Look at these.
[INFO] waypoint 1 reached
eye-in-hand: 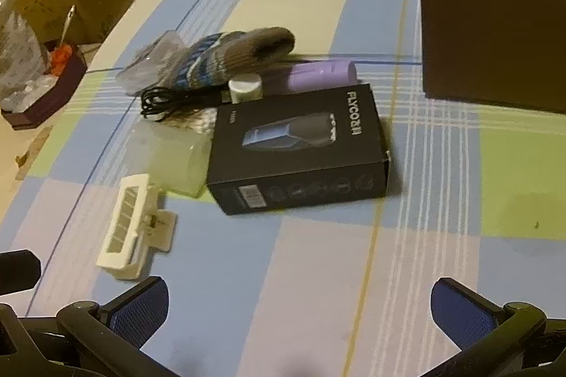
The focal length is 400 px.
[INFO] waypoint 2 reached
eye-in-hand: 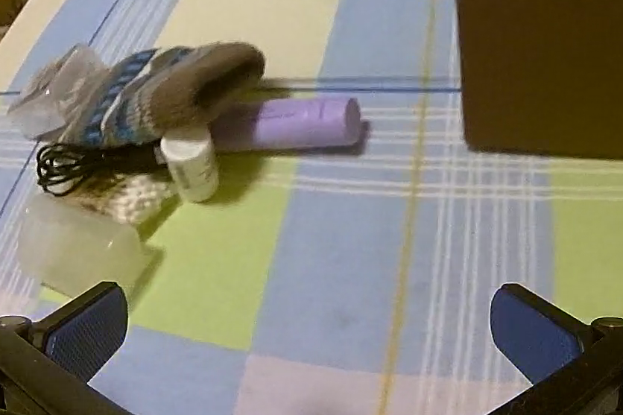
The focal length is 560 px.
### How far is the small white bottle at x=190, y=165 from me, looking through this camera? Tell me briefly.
Estimated at 29.7 cm.

